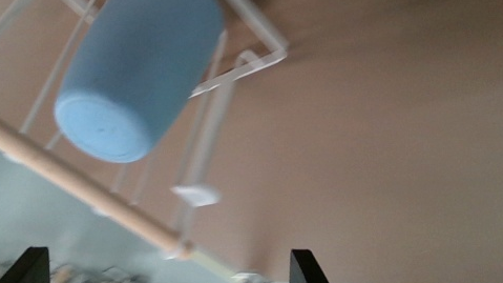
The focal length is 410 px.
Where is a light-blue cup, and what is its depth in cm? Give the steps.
Position in the image: (142, 59)
Edges: (88, 32), (189, 94)
Size in the image = sqrt((189 - 88)**2 + (94 - 32)**2) = 119 px
Actual size ~ 6.9 cm
Distance from the camera = focal length * actual size / size in the image = 410 * 6.9 / 119 = 23.8 cm
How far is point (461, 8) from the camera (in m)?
0.272
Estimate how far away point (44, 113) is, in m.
0.549
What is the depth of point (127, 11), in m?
0.236
